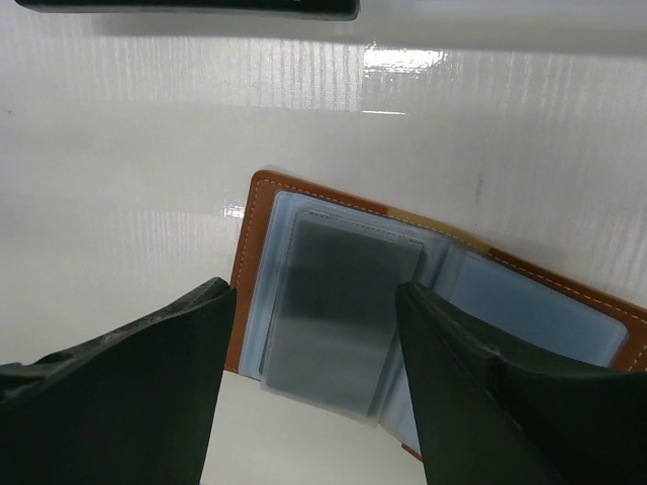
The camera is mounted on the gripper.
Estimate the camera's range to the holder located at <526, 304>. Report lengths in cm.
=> 14.2cm
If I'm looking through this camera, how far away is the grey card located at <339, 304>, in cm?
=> 17.4cm
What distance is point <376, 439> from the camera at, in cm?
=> 19.8cm
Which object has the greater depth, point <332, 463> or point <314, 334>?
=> point <332, 463>
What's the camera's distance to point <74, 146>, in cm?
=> 18.5cm
